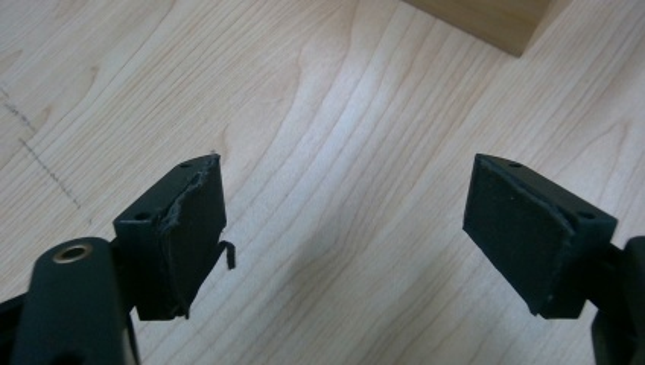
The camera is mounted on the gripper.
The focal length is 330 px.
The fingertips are 0.019m off the table.
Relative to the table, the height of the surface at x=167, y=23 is 0.000m.
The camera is 0.126m above the table.
